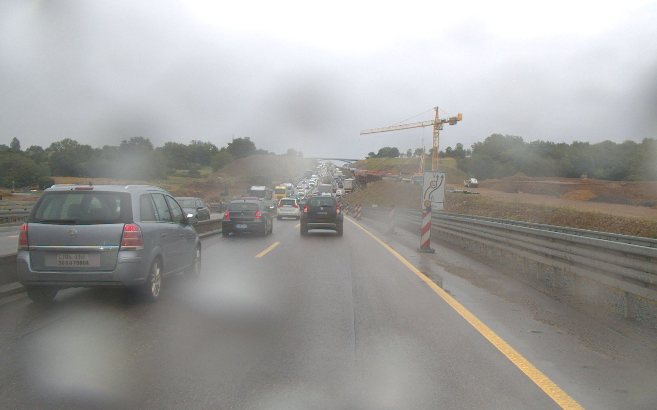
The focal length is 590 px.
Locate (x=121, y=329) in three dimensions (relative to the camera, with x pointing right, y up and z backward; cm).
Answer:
(-248, -143, -724)

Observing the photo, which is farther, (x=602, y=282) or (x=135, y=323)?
(x=602, y=282)

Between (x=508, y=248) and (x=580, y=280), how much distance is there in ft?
8.15

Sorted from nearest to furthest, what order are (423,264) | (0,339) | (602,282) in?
(0,339) → (602,282) → (423,264)

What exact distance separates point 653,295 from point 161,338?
19.6 feet

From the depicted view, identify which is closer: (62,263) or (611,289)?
(62,263)

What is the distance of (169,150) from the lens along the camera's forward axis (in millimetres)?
7513

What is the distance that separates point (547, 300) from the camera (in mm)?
9342

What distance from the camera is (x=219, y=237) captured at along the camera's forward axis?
73.1 ft

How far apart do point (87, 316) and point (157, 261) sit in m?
1.02

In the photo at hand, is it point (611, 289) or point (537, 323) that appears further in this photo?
point (611, 289)

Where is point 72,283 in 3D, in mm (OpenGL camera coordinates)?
(-3071, -900, -7226)

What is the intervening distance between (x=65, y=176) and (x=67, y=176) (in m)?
0.04

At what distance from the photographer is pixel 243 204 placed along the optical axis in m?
22.6

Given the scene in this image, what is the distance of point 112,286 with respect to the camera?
24.0 feet

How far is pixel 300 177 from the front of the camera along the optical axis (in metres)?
24.1

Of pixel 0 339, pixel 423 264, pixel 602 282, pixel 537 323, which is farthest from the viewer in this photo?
pixel 423 264

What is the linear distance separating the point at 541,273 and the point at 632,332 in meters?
5.18

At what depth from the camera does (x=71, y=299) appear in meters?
7.22

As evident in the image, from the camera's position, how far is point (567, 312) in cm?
839

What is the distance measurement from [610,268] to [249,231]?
51.1 feet

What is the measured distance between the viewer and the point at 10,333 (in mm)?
6877

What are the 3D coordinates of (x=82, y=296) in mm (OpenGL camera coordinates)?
(-2977, -1062, -7295)
